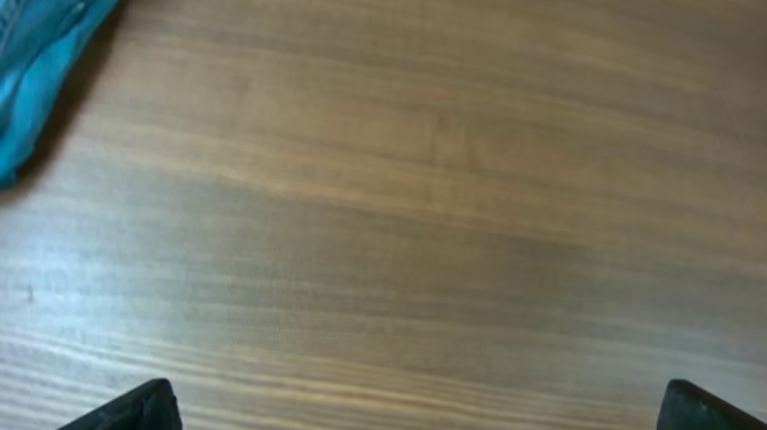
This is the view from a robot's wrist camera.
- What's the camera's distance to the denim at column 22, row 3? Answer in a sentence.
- The estimated depth of the denim at column 22, row 3 from the camera is 32.5 cm.
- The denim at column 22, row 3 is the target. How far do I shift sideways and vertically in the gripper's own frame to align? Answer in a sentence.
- The sideways and vertical offset from the gripper's axis to the denim at column 22, row 3 is 26.6 cm to the left and 6.3 cm up.
